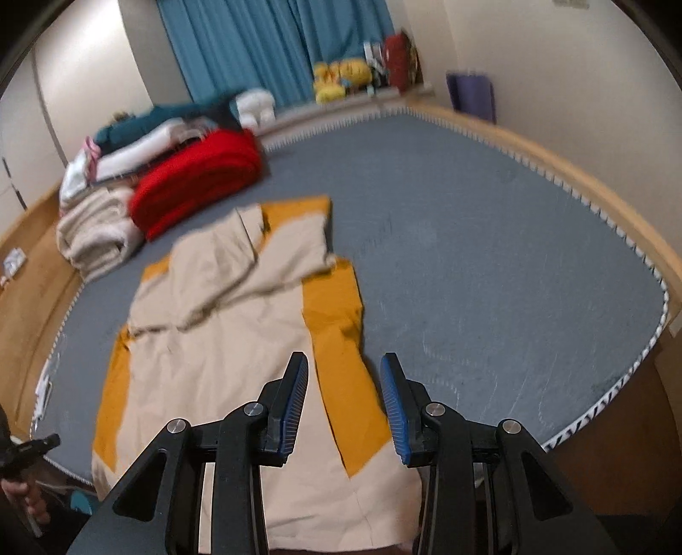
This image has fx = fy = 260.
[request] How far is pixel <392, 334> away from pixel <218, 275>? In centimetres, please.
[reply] It's about 37.4 cm.
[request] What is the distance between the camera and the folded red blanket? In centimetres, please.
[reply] It's about 82.2 cm away.
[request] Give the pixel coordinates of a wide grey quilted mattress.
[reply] <490, 239>
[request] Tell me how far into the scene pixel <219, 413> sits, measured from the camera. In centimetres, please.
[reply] Looks like 30.5 cm.
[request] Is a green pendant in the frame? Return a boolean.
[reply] False
